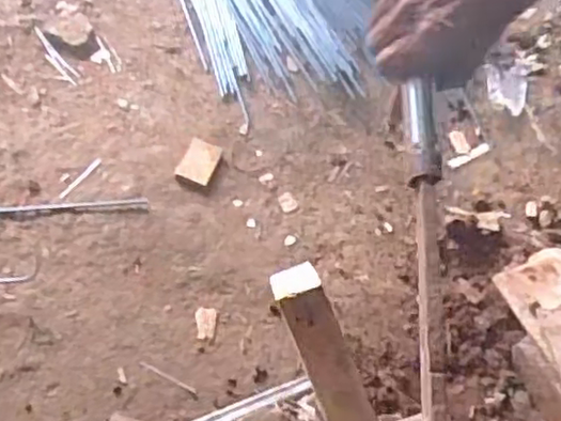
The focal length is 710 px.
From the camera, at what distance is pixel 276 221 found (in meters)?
1.417

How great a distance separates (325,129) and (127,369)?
2.167ft

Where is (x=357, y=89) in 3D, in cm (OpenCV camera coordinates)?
(17.2, -27.1, 159.2)

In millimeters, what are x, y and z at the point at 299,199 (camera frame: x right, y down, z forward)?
(39, -23, 1458)

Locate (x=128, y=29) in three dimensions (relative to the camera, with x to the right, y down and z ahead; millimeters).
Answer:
(-356, -425, 1651)

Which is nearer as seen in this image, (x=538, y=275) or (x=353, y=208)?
(x=538, y=275)

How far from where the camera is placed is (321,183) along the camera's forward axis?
1.485m

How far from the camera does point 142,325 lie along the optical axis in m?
1.275

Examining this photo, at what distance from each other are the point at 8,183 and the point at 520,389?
3.403 feet

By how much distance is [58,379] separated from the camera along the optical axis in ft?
4.000

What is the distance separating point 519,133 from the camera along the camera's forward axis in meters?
1.601

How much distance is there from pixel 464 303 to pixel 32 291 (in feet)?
2.620

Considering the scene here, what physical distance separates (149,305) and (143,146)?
0.347 metres

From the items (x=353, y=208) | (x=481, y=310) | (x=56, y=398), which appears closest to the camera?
(x=56, y=398)

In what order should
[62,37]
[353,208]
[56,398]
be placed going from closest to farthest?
1. [56,398]
2. [353,208]
3. [62,37]

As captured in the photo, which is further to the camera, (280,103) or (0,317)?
(280,103)

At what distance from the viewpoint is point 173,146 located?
1.464m

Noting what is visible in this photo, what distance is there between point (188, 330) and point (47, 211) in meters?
0.365

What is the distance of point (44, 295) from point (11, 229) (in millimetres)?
156

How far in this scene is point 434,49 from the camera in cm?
50.4

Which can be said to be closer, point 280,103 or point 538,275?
point 538,275

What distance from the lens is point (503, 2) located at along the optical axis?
499mm

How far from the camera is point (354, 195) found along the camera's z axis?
1.482 meters
